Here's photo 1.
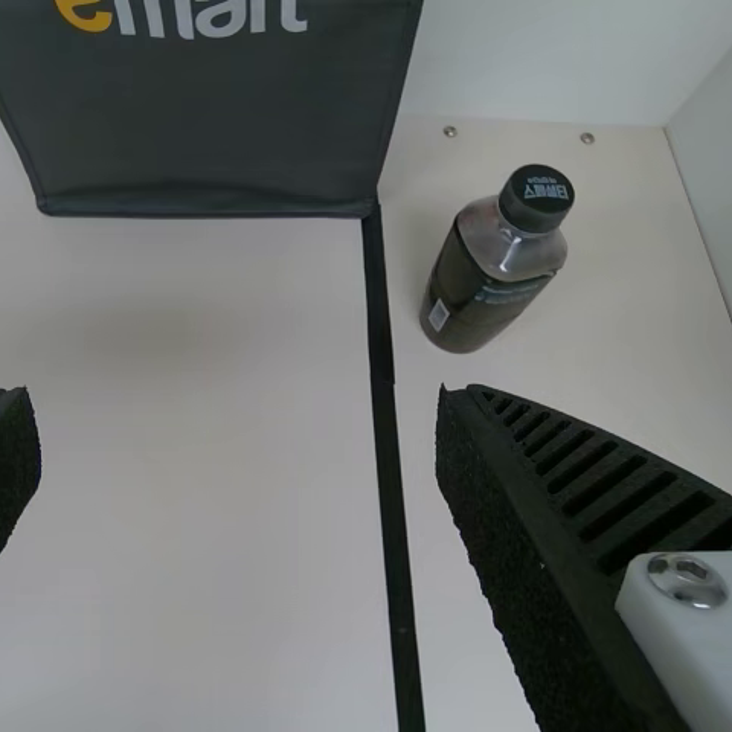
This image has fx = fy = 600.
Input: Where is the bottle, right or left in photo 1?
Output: right
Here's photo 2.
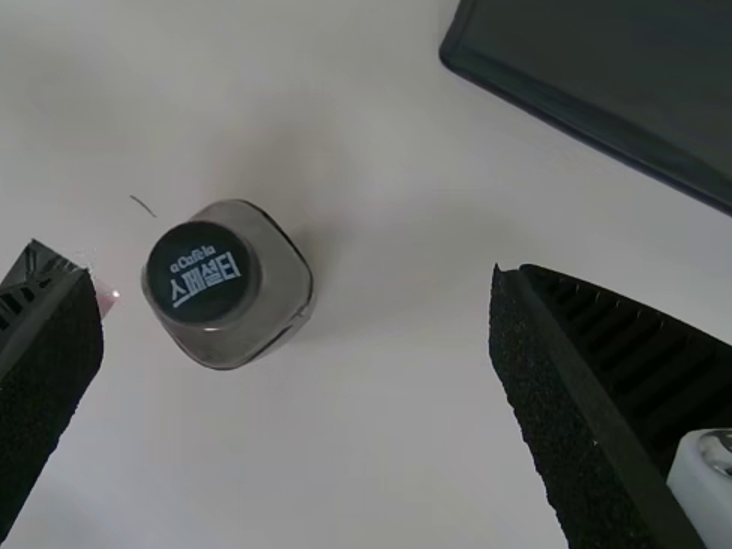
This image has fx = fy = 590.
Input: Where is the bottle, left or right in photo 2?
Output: left
